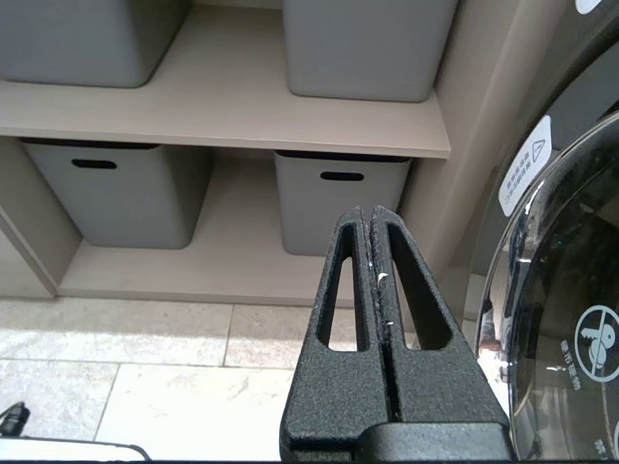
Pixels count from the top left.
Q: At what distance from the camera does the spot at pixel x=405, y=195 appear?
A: 85.5 cm
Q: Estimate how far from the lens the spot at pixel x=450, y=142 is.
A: 61.2 cm
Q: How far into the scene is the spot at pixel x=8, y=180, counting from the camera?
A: 74.0 cm
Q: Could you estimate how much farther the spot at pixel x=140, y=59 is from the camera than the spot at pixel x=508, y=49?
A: 21.1 cm
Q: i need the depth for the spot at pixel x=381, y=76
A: 64.2 cm
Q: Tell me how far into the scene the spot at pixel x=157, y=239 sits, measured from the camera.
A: 94.9 cm
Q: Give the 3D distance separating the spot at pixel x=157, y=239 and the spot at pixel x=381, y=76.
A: 59.3 cm
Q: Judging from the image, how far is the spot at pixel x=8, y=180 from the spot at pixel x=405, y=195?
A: 70.8 cm
